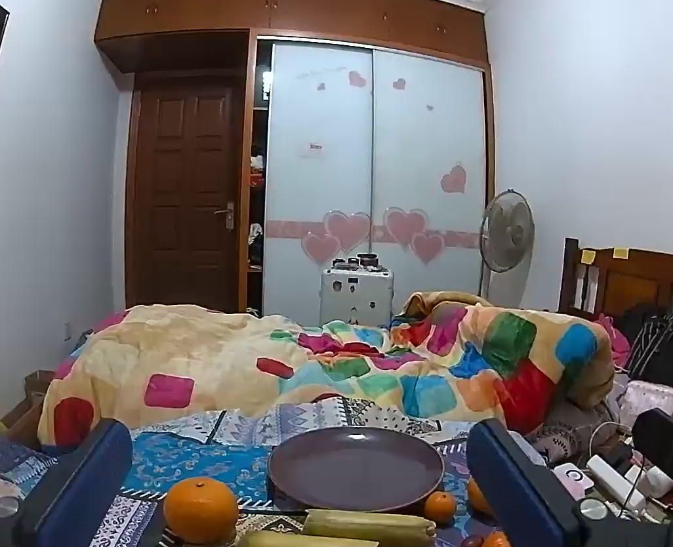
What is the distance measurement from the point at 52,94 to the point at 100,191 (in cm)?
89.8

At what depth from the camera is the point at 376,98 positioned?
7.437ft

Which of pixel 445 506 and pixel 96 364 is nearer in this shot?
pixel 445 506

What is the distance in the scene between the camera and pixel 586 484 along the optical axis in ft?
2.028

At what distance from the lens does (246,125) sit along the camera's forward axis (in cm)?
213.7

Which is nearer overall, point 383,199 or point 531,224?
point 531,224

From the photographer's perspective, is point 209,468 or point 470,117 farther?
point 470,117

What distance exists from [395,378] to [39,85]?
1.969 metres

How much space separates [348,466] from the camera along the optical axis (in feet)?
1.391

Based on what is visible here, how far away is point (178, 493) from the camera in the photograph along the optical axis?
0.937ft

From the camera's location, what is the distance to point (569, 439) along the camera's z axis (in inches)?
28.68

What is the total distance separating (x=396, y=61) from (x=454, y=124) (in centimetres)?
53.1

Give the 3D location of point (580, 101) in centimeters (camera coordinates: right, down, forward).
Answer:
(118.1, -84.0, 155.5)

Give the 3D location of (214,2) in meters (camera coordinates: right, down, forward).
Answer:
(-0.699, -1.696, 1.994)

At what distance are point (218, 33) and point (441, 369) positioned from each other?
225.2 centimetres

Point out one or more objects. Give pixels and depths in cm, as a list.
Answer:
- empty purple plate (356, 469): 41.5 cm
- colourful quilt (365, 370): 87.3 cm

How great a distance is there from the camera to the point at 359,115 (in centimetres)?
226.6

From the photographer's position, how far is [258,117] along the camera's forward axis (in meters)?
2.223
